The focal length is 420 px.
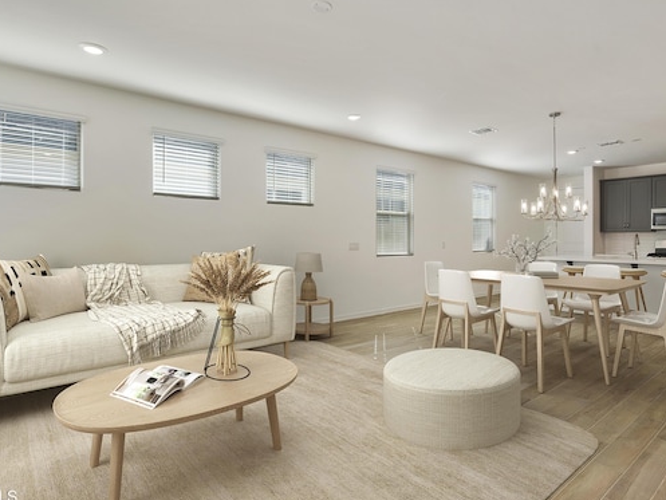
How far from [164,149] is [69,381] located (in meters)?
2.42

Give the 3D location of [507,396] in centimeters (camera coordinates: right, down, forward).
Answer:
(98, 82, 234)

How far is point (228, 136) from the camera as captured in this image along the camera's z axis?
15.5ft

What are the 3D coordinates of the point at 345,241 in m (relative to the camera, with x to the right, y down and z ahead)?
(0.18, -0.12, 5.81)

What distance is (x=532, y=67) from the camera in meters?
3.29

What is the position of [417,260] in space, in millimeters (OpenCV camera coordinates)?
(1399, 172, 6816)

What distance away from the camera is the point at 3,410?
2.94 meters

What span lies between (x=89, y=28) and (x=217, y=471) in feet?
9.54

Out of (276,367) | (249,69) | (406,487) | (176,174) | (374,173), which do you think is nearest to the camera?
(406,487)

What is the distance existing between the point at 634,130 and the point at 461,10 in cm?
401

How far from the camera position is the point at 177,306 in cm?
373

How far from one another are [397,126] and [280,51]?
2.39 m

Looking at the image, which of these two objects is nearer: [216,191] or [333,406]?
[333,406]

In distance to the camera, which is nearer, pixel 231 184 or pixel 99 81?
pixel 99 81

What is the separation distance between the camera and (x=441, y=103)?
425 centimetres

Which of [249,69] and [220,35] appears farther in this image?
[249,69]

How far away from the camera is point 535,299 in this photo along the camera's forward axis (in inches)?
128

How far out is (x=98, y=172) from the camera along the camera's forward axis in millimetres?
3947

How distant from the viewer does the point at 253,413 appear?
112 inches

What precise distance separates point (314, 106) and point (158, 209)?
1935 millimetres

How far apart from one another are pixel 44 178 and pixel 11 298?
125cm

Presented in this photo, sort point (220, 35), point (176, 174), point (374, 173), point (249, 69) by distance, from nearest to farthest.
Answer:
1. point (220, 35)
2. point (249, 69)
3. point (176, 174)
4. point (374, 173)

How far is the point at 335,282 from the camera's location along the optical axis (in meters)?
5.71
